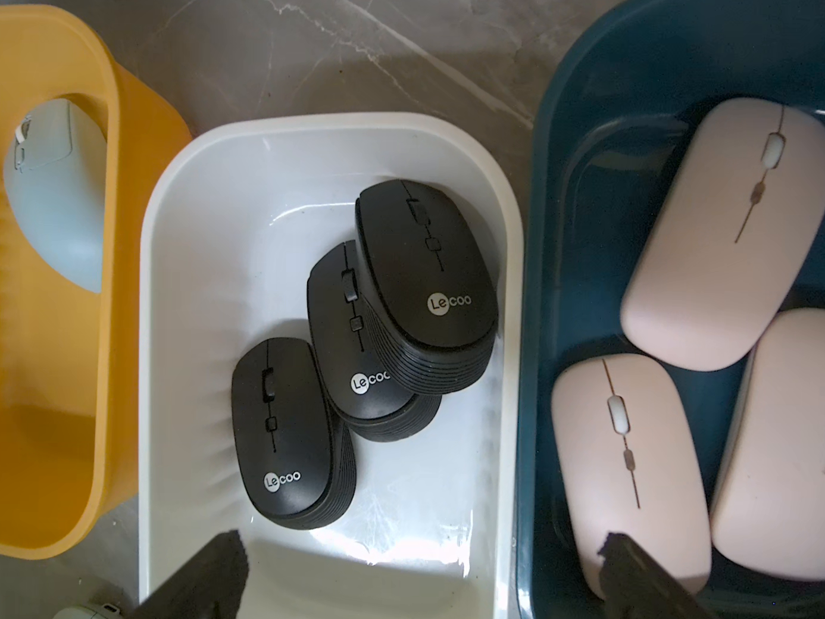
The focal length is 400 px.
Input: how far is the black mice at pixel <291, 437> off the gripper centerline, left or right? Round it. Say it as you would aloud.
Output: six centimetres left
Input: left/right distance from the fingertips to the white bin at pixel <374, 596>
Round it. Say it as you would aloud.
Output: two centimetres left
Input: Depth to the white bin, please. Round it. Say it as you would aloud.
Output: twenty-three centimetres
